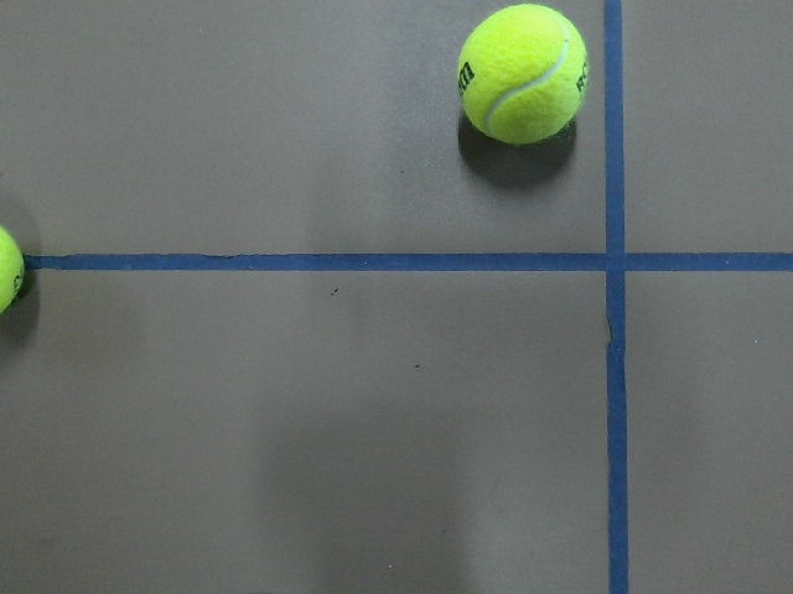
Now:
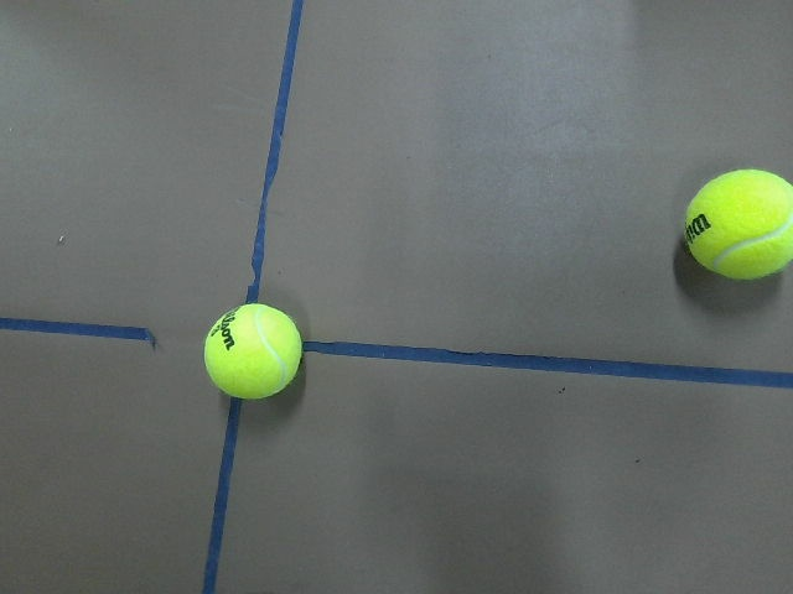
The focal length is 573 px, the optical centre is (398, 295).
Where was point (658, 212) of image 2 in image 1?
[441, 75]
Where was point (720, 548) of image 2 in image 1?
[506, 456]
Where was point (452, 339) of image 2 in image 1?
[209, 242]
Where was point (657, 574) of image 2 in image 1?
[438, 491]
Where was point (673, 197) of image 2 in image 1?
[458, 56]
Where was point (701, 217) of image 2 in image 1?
[466, 66]
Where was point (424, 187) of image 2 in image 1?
[172, 58]
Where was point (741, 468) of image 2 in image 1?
[529, 365]
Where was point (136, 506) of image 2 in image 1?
out of view
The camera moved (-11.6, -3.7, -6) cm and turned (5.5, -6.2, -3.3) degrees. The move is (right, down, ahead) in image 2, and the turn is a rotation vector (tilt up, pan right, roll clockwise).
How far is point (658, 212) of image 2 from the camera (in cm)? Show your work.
In image 1: (441, 75)
Lens distortion: small
Corrected for the turn = (441, 75) rotated by (-5.5, 6.2, 3.3) degrees = (513, 138)
Disparity in x = 513 − 658 = -145 px
Pixels from centre = 513 − 398 = 115 px
Depth = (focal length × move right − pixels from centre × move ahead) / disparity = (573 × (-11.6) − 115 × (-6)) / (-145) = (-6646.8 − (-690)) / (-145) = -5956.8 / (-145) = 41.1 cm
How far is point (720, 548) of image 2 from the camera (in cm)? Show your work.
In image 1: (506, 456)
Lens distortion: small
Corrected for the turn = (506, 456) rotated by (-5.5, 6.2, 3.3) degrees = (565, 531)
Disparity in x = 565 − 720 = -155 px
Pixels from centre = 565 − 398 = 167 px
Depth = (focal length × move right − pixels from centre × move ahead) / disparity = (573 × (-11.6) − 167 × (-6)) / (-155) = (-6646.8 − (-1002)) / (-155) = -5644.8 / (-155) = 36.4 cm
